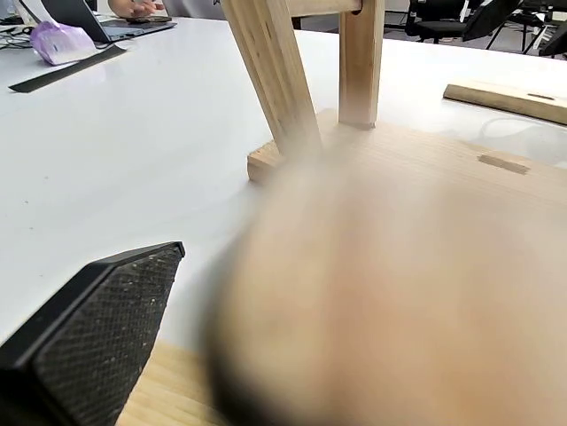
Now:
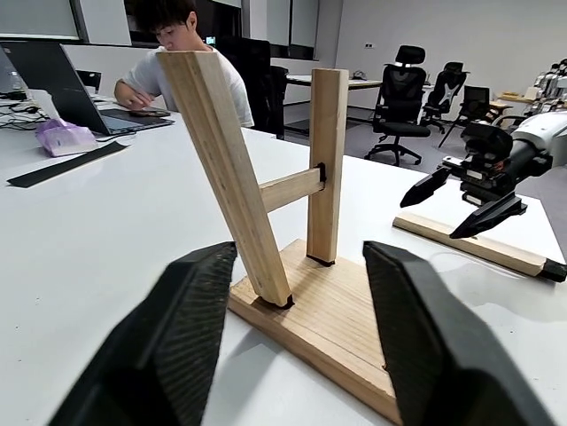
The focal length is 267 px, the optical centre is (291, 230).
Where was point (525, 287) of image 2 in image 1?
out of view
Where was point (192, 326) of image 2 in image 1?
on the gripper
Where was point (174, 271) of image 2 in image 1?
on the gripper
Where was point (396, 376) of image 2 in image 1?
on the gripper
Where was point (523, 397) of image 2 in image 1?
on the gripper
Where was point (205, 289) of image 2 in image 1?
on the gripper
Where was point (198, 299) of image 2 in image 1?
on the gripper
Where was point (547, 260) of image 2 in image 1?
out of view
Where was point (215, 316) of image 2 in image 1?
on the gripper
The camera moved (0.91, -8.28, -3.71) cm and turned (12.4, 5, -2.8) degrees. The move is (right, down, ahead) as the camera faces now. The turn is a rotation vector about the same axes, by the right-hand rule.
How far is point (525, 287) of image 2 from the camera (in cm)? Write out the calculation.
Match in image 1: out of view, so can't triangulate
Depth: about 35.3 cm
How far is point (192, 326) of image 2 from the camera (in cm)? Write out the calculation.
Match in image 1: it moves with the camera, so can't triangulate
Depth: about 6.4 cm
